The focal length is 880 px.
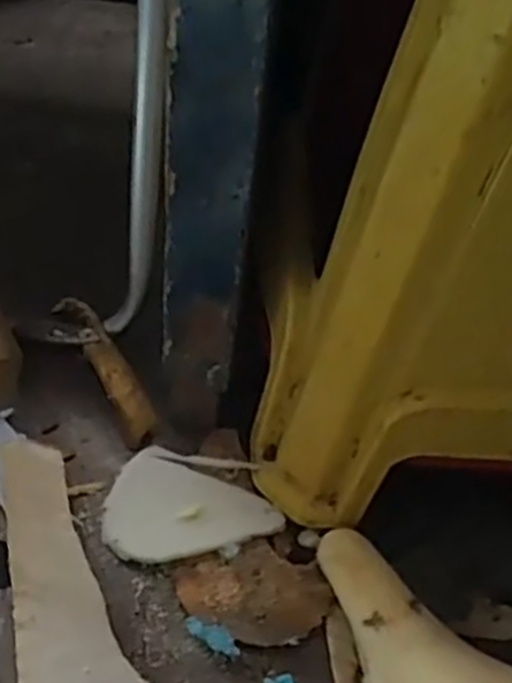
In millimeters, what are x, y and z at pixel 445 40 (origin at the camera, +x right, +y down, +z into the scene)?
(85, -136, 429)

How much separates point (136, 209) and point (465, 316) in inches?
10.68

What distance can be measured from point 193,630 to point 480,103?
0.401 m

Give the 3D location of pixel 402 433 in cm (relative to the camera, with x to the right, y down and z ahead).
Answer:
(9.7, 6.3, 59.5)

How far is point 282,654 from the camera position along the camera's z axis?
0.626m

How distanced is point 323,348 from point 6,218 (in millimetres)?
506

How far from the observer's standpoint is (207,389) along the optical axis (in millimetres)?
691

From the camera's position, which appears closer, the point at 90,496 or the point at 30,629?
the point at 30,629

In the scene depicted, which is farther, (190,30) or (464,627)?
(464,627)

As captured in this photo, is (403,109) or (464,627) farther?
(464,627)

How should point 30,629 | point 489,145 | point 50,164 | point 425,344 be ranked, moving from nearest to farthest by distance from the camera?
point 489,145
point 425,344
point 30,629
point 50,164

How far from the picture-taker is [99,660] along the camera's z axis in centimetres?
58.7

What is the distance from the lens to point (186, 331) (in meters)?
0.642

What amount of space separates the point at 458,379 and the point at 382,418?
62 mm

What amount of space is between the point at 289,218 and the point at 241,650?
1.050 feet

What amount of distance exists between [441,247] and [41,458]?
0.339 meters

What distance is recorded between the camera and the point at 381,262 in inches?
20.39

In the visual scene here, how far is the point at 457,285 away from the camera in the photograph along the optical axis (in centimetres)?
51.3

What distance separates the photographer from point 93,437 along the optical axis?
0.725 m

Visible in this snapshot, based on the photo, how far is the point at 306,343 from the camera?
1.985 ft

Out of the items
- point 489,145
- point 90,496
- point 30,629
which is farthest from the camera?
point 90,496

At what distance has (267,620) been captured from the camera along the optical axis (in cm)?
63.3

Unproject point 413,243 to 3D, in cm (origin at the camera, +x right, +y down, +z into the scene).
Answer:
(8.5, -5.2, 50.0)
